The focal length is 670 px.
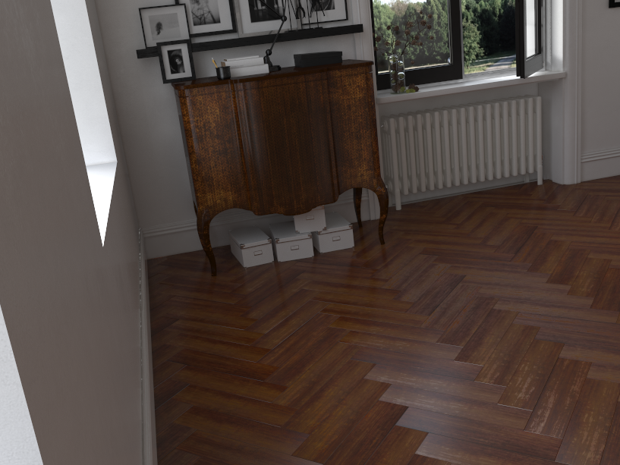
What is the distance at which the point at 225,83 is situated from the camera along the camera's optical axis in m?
3.99

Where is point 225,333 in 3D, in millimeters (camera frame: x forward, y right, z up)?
(3464, -434, -520)

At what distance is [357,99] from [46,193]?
3169mm

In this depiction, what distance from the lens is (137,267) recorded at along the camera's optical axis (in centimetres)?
373

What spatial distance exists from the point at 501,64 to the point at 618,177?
359 centimetres

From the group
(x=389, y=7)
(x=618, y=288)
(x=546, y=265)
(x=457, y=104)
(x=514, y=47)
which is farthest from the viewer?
(x=514, y=47)

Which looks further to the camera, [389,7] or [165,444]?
[389,7]

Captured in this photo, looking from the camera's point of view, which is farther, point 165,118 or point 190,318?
point 165,118

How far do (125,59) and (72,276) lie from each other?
3.38 metres

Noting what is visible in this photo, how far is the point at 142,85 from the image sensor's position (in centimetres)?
449

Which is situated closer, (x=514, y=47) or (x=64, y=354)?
(x=64, y=354)

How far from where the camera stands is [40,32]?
1552 millimetres

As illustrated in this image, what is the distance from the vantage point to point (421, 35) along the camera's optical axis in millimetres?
5157

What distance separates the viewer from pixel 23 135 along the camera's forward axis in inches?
44.3

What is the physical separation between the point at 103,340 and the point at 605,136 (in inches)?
193

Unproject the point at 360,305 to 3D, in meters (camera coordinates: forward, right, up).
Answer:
(3.61, 0.27, -0.39)

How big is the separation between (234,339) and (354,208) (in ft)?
6.15

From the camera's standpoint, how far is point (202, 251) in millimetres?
4839

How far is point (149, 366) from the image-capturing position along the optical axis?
2.96 metres

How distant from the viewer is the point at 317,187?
4.24 meters

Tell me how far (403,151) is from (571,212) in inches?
51.4

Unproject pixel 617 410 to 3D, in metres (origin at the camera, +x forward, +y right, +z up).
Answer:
(2.45, 1.12, -0.65)

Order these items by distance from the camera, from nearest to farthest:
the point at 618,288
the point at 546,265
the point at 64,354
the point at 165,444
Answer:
the point at 64,354 < the point at 165,444 < the point at 618,288 < the point at 546,265
